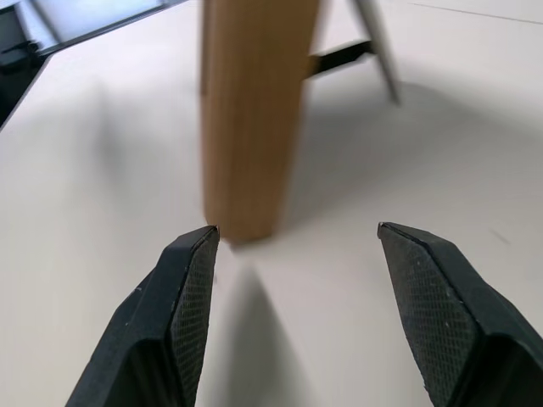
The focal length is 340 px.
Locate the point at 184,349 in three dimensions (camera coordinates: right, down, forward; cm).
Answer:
(-1.6, 2.9, 6.5)

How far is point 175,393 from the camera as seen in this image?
0.062 meters

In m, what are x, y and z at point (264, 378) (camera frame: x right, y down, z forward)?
(-0.001, 0.051, 0.097)

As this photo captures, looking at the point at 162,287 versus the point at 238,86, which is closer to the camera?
the point at 162,287

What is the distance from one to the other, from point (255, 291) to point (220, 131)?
0.057 m

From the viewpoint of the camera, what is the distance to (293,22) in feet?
0.297

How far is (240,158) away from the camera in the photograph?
0.357 feet

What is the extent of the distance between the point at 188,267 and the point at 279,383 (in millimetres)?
49

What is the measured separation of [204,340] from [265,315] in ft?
0.113

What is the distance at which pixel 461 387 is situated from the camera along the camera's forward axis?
62 millimetres

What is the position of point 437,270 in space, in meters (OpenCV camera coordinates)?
(0.035, 0.014, 0.069)

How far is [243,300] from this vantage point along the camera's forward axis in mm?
118

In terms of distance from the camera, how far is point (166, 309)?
0.203 feet

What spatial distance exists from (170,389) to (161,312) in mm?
15

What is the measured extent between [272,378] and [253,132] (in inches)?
2.90

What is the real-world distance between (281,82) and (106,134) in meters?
0.213

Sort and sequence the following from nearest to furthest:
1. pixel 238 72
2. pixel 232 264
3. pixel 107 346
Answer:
pixel 107 346 < pixel 238 72 < pixel 232 264

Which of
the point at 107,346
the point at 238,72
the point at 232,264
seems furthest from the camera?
the point at 232,264

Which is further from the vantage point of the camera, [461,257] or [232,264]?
[232,264]

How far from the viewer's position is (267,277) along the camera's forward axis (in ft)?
0.401

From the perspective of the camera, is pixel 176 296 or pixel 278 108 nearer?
pixel 176 296

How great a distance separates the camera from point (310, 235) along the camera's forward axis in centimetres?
13.0

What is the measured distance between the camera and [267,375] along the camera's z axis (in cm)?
9.7
